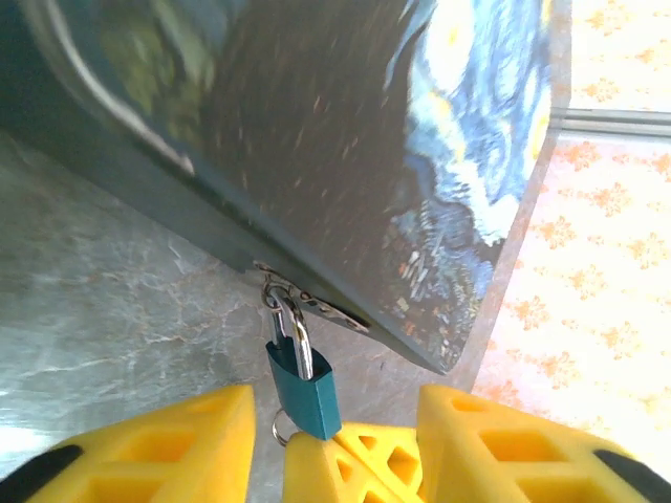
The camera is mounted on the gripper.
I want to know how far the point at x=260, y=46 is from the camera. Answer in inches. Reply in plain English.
In camera coordinates, the point at x=260, y=46 has a depth of 2.0 in.
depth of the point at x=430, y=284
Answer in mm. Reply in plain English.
The range from the camera to the point at x=430, y=284 is 112 mm.
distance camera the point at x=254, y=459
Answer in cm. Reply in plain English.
In this image, the depth of the point at x=254, y=459 is roughly 19.8 cm.
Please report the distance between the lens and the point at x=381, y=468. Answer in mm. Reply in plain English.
The camera sees the point at x=381, y=468 at a depth of 132 mm.
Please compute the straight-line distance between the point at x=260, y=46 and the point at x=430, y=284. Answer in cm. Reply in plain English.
A straight line from the point at x=260, y=46 to the point at x=430, y=284 would be 8.0 cm long.
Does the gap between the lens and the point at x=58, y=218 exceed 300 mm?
No
